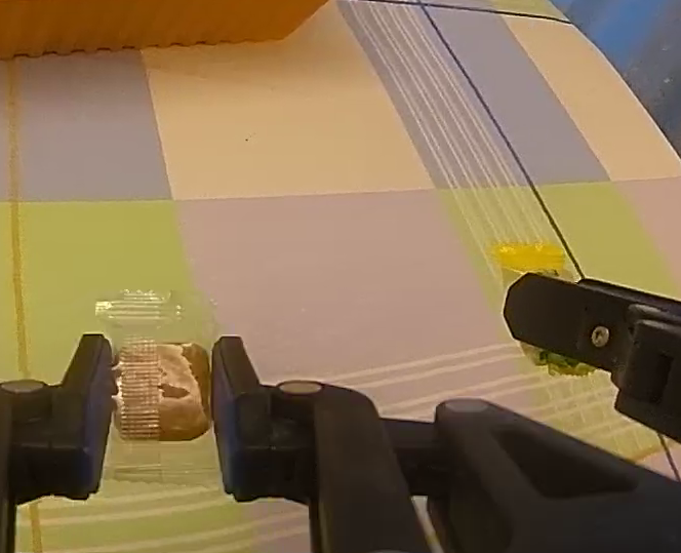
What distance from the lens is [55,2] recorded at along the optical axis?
32.0 cm

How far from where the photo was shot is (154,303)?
0.303m

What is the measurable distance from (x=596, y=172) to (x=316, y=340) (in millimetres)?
258

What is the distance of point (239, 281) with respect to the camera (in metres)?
0.325

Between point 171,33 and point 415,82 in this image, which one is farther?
point 415,82

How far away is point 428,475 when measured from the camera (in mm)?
102

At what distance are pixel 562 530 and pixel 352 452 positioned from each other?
0.092 ft

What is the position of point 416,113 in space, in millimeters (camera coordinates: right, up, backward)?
(47, 95, -449)

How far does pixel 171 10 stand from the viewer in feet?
1.201

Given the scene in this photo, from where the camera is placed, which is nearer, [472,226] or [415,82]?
[472,226]

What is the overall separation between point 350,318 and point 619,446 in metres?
0.149

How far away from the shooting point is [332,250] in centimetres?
35.7

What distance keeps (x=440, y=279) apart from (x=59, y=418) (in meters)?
0.287

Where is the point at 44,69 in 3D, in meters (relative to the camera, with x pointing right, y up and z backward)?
(-0.149, 0.104, -0.357)

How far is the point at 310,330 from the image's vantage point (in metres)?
0.324

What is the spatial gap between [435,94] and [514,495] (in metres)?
0.414

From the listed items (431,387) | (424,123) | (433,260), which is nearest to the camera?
(431,387)

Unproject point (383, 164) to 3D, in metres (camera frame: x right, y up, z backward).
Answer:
(0.023, 0.059, -0.409)

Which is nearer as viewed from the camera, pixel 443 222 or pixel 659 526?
pixel 659 526

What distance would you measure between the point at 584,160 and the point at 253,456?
43.4 cm

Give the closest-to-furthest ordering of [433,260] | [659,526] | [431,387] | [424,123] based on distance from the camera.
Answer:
[659,526]
[431,387]
[433,260]
[424,123]

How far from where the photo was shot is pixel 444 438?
100 millimetres

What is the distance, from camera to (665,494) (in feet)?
0.255
